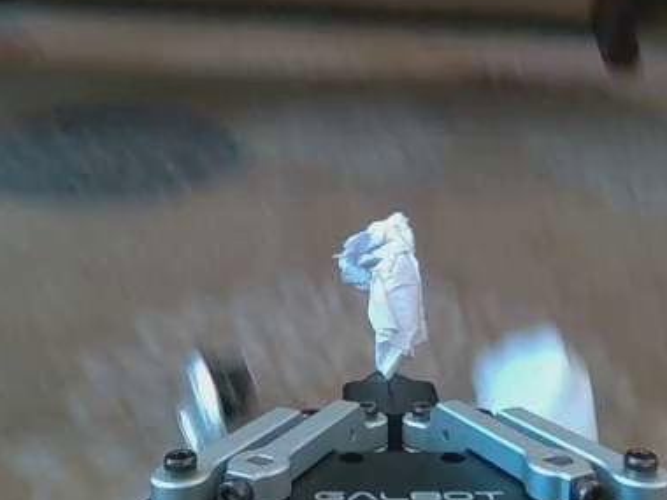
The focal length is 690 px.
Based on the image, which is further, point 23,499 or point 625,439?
point 625,439

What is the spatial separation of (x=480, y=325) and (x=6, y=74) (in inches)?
41.33

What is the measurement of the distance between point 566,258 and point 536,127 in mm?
482

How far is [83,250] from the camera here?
68.3cm

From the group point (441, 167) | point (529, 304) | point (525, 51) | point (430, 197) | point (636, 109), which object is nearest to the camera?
point (529, 304)

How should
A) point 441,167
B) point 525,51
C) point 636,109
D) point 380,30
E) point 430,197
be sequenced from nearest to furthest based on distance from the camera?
point 430,197 → point 441,167 → point 636,109 → point 525,51 → point 380,30

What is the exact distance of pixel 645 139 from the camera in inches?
43.85

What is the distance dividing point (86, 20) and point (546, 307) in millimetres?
1557

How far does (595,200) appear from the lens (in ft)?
2.842

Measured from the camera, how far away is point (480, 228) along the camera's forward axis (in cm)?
77.7

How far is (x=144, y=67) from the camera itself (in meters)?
1.354

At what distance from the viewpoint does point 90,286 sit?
623 mm

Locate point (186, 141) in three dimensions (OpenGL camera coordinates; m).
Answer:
(-0.208, 0.156, -0.985)

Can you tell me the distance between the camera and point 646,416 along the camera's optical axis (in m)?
0.501

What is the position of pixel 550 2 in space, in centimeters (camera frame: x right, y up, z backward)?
(64.0, 73.1, -198.8)

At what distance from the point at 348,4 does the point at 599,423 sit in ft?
5.511

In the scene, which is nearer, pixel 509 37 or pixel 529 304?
pixel 529 304

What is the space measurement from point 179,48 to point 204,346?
114.8 centimetres

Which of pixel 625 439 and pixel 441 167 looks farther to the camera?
pixel 441 167

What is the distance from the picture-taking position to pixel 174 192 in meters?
0.826

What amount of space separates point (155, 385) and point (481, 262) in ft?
1.158

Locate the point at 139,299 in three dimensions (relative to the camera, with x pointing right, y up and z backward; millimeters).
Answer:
(-170, -43, -609)

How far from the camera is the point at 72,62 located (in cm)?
136.4
